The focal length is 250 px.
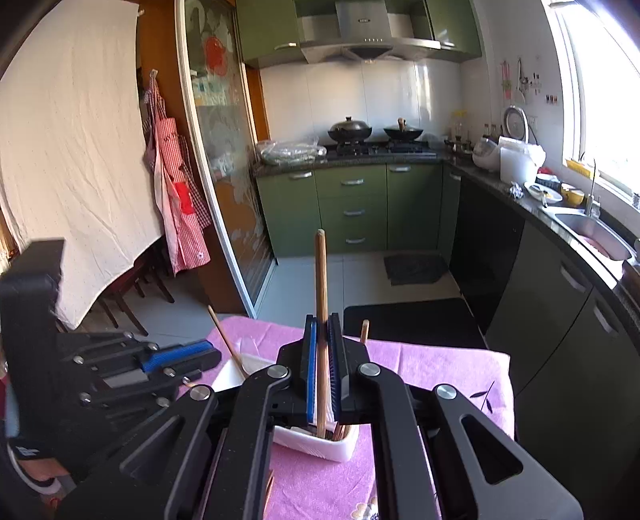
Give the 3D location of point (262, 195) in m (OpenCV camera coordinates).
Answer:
(-0.384, -0.476, 1.630)

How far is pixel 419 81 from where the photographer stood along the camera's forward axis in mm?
1489

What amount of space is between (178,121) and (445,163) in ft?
5.05

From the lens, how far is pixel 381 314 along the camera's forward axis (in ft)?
4.61

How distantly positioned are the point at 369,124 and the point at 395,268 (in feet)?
3.85

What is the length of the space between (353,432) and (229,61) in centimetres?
181.7

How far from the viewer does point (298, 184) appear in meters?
1.57

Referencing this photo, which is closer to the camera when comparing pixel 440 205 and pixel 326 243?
pixel 440 205

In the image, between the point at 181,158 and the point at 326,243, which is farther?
the point at 326,243

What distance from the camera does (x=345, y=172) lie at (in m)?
1.50

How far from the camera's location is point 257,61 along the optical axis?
1.30m

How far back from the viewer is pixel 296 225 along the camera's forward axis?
1763 millimetres

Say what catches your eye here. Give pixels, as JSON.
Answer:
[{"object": "white sheet", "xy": [71, 160]}, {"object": "held stick", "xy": [320, 272]}]

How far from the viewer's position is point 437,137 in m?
1.65

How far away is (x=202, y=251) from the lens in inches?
45.12

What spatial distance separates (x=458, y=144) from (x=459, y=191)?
0.56 meters

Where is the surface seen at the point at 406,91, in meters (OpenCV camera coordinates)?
(0.721, -1.411, 1.554)

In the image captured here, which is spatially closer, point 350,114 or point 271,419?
point 271,419
